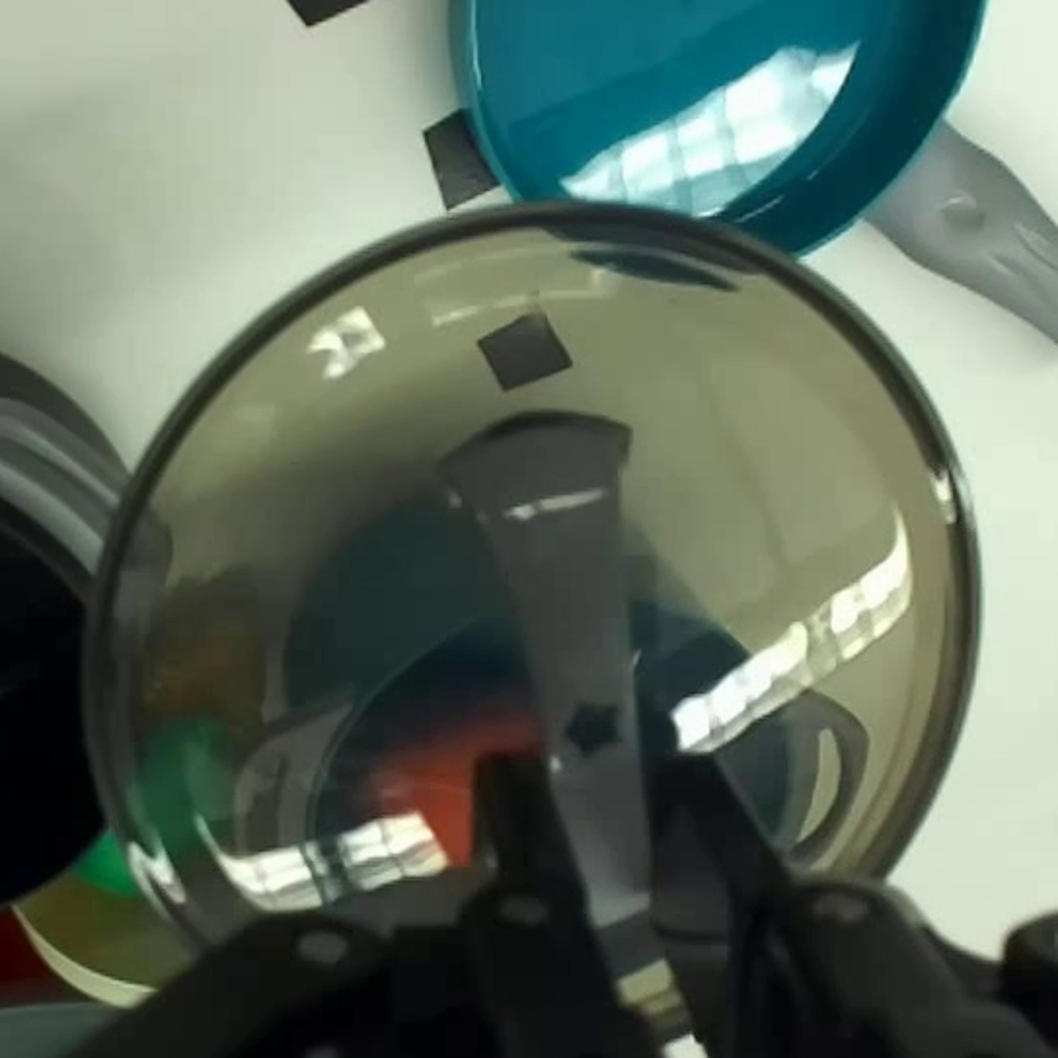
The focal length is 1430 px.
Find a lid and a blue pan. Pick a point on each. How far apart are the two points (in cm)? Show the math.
Lid: pixel (542, 501), depth ≈ 16.9 cm
Blue pan: pixel (723, 92), depth ≈ 32.5 cm
Difference across the image ≈ 12.8 cm
Depth difference = 32.5 − 16.9 = 15.6 cm
Distance = √(difference across the image² + depth difference²) = √(12.8² + 15.6²) = 20.2 cm
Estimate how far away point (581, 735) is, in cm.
16.8
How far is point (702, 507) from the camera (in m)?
0.176
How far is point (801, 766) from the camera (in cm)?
18.5
